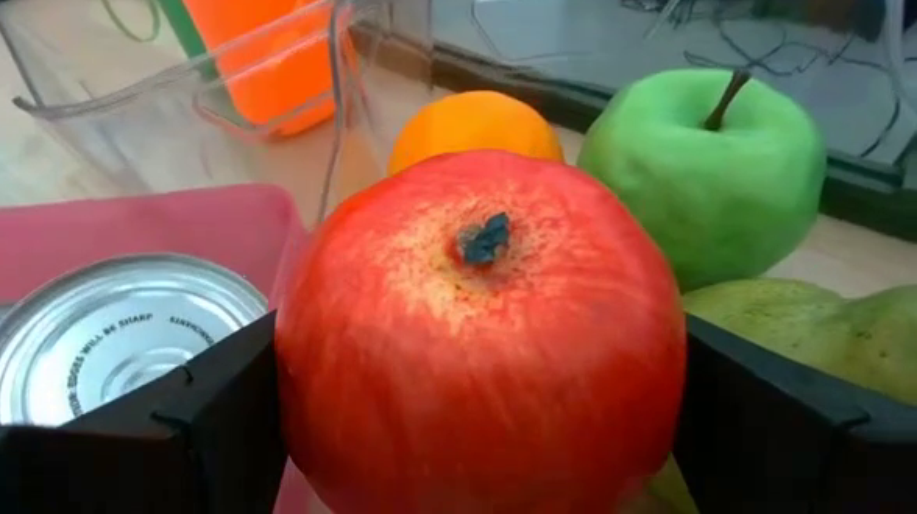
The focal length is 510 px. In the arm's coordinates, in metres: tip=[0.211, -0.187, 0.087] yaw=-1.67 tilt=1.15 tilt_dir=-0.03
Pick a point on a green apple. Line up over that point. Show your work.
Green apple: pixel (705, 150)
Spot straight below the gripper: (470, 322)
Offset right in the picture ≈ 0.074 m
Offset up in the picture ≈ 0.061 m
Picture right, in the arm's axes = (cos(yaw), sin(yaw)) = (cos(-1.67), sin(-1.67)) = (-0.099, -0.995)
Picture up, in the arm's axes = (-sin(yaw), cos(yaw)) = (0.995, -0.099)
Move = offset right * picture right + offset up * picture up = 0.074 * (-0.099, -0.995) + 0.061 * (0.995, -0.099) = (0.053, -0.080) m
New position = tip + move = (0.211, -0.187) + (0.053, -0.080) = (0.264, -0.267) m
Distance to move = sqrt(0.053^2 + (-0.080)^2) = 0.096 m
Lined up to begin with (within 0.02 m)? 0.096 >= 0.02, so no
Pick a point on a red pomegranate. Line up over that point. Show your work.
Red pomegranate: pixel (484, 327)
Spot straight below the gripper: (470, 322)
Offset right in the picture ≈ 0.004 m
Offset up in the picture ≈ -0.026 m
Picture right, in the arm's axes = (cos(yaw), sin(yaw)) = (cos(-1.67), sin(-1.67)) = (-0.099, -0.995)
Picture up, in the arm's axes = (-sin(yaw), cos(yaw)) = (0.995, -0.099)
Move = offset right * picture right + offset up * picture up = 0.004 * (-0.099, -0.995) + (-0.026) * (0.995, -0.099) = (-0.026, -0.001) m
New position = tip + move = (0.211, -0.187) + (-0.026, -0.001) = (0.185, -0.188) m
Distance to move = sqrt((-0.026)^2 + (-0.001)^2) = 0.026 m
Lined up to begin with (within 0.02 m)? 0.026 >= 0.02, so no
